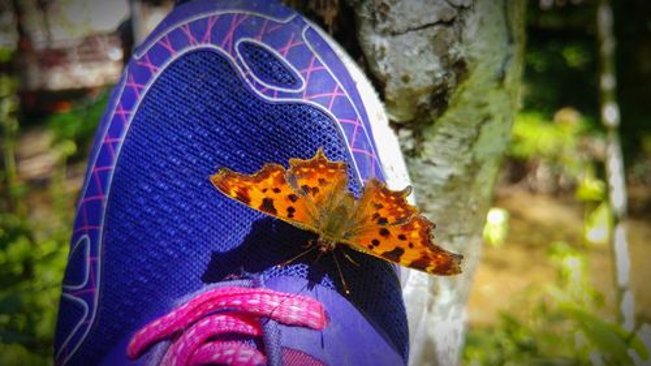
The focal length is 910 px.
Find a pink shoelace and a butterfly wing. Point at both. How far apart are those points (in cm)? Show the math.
Pink shoelace: at (225, 321), depth ~ 18.2 cm
Butterfly wing: at (397, 232), depth ~ 17.3 cm
Difference across the image ~ 3.8 cm
Depth difference = 18.2 - 17.3 = 0.9 cm
Straight-line distance = sqrt(difference across the image**2 + depth difference**2) = sqrt(3.8**2 + 0.9**2) = 3.9 cm
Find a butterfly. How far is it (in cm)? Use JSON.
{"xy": [341, 211], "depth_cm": 18.1}
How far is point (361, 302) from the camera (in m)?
0.182
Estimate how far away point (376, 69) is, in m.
0.190
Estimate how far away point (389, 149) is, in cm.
18.9
